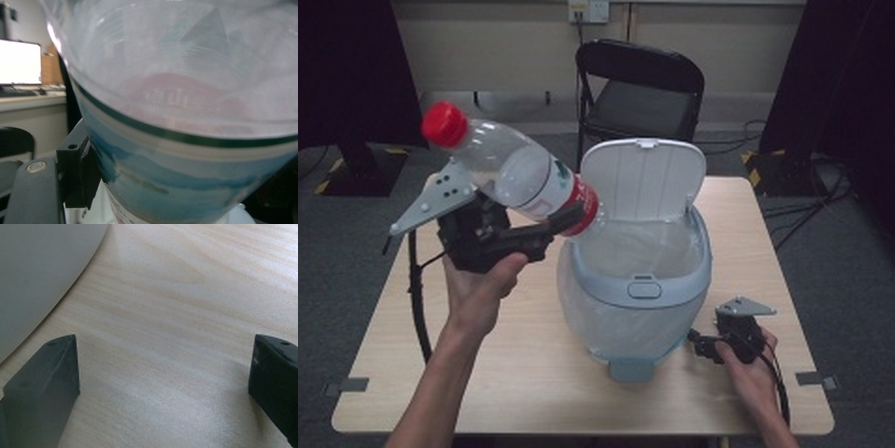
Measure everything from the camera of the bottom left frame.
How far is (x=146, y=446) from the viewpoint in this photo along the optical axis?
9.6 cm

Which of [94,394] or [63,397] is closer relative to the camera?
[63,397]

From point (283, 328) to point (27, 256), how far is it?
4.37 inches

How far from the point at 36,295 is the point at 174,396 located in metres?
0.070

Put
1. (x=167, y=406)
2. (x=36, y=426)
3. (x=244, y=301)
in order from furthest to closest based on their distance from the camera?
1. (x=244, y=301)
2. (x=167, y=406)
3. (x=36, y=426)

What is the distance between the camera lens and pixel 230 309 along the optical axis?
0.126 meters

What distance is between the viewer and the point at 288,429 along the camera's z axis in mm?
73

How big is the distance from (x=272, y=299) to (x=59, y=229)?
0.332ft

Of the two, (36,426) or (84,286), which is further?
(84,286)

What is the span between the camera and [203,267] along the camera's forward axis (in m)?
0.139

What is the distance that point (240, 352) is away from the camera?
0.116 m

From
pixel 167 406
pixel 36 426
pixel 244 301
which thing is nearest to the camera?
pixel 36 426

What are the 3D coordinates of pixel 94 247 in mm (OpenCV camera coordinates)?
(-28, -46, 138)

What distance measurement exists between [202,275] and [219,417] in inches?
2.76

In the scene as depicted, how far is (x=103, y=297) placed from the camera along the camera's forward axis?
0.420 feet

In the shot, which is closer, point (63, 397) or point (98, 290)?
point (63, 397)

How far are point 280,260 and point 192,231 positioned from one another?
49mm

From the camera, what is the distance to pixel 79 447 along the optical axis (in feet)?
0.313

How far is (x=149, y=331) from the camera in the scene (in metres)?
0.120

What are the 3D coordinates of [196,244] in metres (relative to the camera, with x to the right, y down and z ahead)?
(0.025, -0.050, 0.147)

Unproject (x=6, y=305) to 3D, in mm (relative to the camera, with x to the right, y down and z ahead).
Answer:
(-53, -12, 98)

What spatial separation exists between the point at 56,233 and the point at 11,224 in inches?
0.88

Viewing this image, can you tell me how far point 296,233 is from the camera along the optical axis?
153 mm
